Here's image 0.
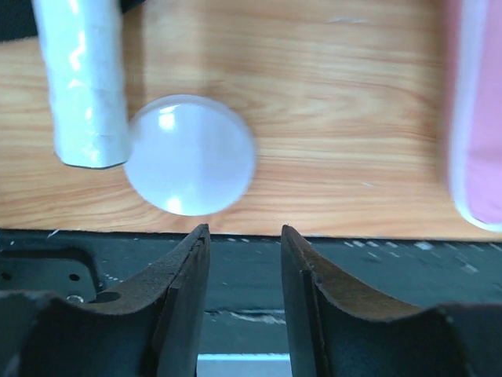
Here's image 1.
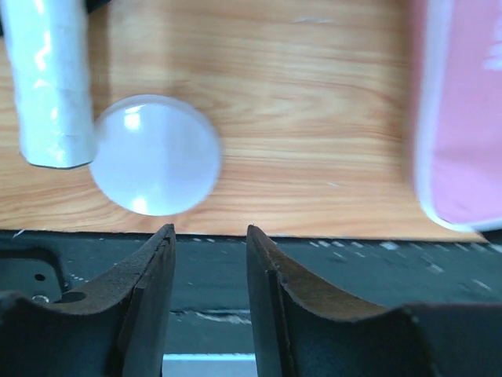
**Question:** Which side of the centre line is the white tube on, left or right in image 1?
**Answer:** Left

